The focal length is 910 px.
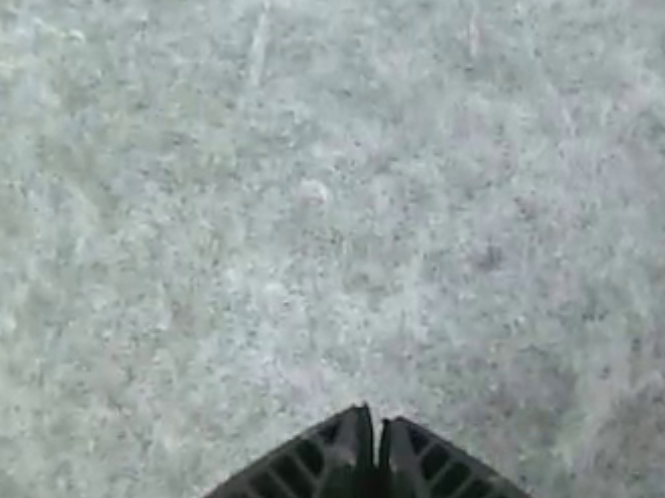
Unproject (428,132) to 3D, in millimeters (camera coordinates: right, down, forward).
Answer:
(19, -23, 177)

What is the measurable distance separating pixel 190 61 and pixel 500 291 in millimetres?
80

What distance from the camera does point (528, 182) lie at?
0.169 meters

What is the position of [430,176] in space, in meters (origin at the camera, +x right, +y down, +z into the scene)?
(0.019, -0.014, 0.174)

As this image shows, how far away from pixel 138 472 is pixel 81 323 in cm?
3.1

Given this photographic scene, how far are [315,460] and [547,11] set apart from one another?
10.5 cm

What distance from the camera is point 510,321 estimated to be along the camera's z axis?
0.529 ft

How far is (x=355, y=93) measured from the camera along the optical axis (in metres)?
0.182

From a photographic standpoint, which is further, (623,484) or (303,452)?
(623,484)

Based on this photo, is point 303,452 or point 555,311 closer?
point 303,452

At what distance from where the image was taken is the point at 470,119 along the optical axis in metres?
0.176

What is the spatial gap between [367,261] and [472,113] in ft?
0.117

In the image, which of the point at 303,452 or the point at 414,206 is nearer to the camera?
the point at 303,452

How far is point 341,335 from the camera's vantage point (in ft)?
0.547

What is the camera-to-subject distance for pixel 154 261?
17.9 cm

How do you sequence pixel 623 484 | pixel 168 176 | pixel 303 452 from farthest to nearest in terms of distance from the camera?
pixel 168 176, pixel 623 484, pixel 303 452

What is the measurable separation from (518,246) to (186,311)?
6.3 centimetres

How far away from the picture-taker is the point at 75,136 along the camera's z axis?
7.53 inches

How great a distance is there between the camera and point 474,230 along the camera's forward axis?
16.8 cm

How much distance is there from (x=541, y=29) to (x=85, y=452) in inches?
4.64

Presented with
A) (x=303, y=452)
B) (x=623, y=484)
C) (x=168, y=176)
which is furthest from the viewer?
(x=168, y=176)

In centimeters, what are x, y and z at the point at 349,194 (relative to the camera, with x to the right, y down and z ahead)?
(0.3, -1.0, 17.6)

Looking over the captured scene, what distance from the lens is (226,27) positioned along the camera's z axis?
0.193 meters
